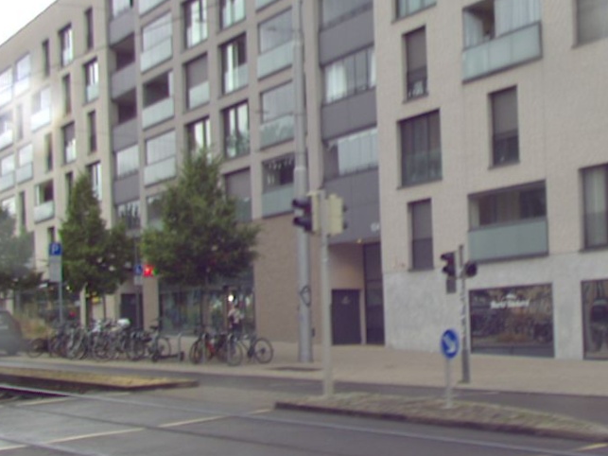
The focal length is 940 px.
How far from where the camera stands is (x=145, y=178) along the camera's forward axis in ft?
164

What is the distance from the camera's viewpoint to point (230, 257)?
29.5 m

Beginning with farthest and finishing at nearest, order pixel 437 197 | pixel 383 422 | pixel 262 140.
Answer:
1. pixel 262 140
2. pixel 437 197
3. pixel 383 422

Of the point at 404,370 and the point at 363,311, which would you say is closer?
the point at 404,370

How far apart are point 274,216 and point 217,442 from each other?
92.2 feet

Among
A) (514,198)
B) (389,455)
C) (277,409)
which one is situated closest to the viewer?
(389,455)

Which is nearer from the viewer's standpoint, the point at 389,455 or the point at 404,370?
the point at 389,455

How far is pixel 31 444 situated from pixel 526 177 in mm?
19490

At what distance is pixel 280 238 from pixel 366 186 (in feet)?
19.0

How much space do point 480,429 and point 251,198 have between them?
1204 inches

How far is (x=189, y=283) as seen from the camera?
28.9 metres

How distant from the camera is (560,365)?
87.7 ft

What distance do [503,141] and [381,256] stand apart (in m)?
10.6

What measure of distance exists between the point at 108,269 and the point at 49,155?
26.8 m

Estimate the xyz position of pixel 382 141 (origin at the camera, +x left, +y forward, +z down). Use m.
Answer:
(-2.86, 34.10, -3.01)

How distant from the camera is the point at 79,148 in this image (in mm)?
57375

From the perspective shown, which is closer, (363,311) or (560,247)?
(560,247)

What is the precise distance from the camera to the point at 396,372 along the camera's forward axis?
26470 millimetres

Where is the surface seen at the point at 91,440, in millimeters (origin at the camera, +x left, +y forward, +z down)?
(2759, 12380, 2694)

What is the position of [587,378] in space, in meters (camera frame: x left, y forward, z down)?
(-7.15, 23.02, 3.67)

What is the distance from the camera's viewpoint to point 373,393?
2026 centimetres

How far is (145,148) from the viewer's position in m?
50.3

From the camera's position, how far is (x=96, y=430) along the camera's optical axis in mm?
13439
